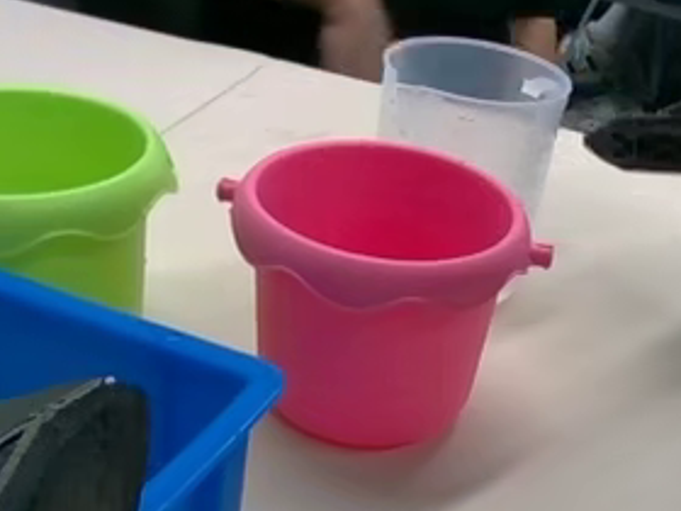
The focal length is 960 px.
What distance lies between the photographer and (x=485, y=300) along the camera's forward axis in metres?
0.35

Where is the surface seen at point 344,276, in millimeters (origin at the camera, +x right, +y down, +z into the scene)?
(1, 8, 333)

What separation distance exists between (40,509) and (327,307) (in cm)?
27.6

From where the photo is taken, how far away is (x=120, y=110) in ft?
1.40

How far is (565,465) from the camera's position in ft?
1.29

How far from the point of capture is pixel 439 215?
42.4 cm

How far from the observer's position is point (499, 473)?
385 mm

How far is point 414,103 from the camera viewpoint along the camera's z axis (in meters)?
0.51

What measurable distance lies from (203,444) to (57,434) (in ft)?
0.61

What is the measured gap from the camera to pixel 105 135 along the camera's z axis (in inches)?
17.20

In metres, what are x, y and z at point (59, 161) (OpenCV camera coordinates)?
(-0.124, -0.040, 0.446)

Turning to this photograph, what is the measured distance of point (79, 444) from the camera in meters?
0.08

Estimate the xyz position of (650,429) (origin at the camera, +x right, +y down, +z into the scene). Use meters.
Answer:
(0.141, 0.079, 0.420)

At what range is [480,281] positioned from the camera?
1.128 feet

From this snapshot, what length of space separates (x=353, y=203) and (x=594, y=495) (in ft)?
0.53

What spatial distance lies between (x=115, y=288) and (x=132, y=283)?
1.1 cm
